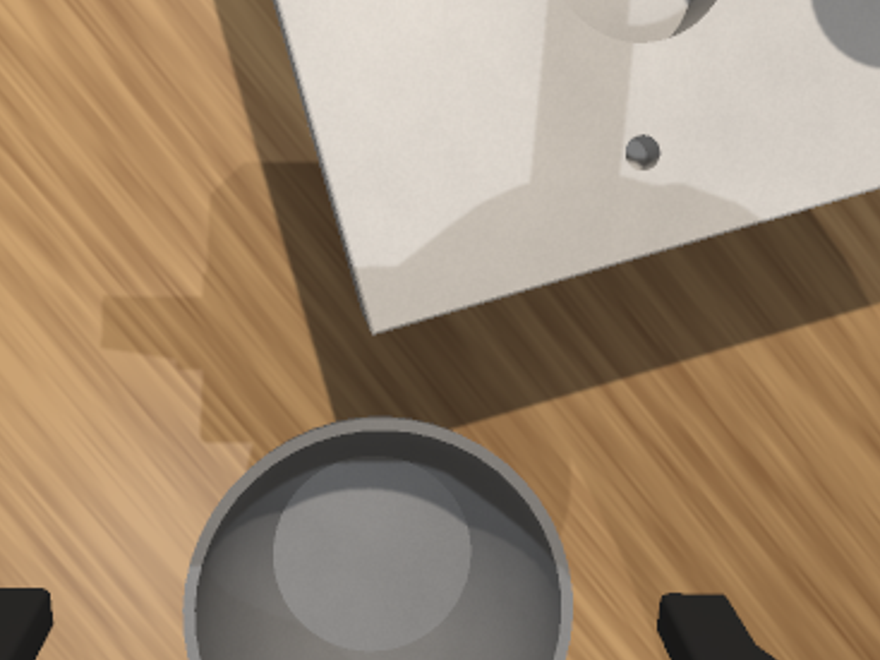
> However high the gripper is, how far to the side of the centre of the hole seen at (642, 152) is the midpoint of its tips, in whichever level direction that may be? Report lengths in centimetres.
9.3
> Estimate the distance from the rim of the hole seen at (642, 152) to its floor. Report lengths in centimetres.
0.7
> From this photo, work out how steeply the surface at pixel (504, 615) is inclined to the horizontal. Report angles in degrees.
65
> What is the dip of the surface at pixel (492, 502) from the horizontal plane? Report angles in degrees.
65
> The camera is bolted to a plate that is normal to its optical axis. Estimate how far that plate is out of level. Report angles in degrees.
9
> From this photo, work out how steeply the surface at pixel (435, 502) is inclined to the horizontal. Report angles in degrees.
0
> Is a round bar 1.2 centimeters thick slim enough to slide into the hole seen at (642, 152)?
no
